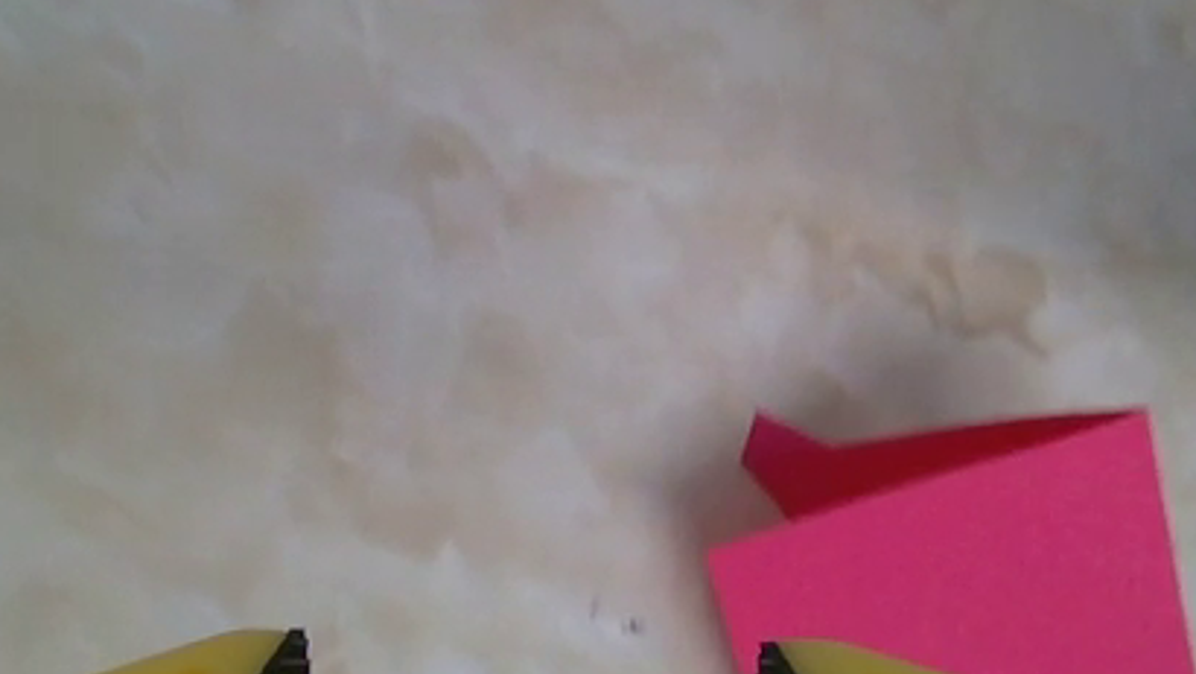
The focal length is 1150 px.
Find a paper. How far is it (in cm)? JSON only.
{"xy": [984, 552], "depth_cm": 22.4}
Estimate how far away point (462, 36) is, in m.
0.26
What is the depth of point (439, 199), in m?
0.25
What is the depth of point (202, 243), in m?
0.23
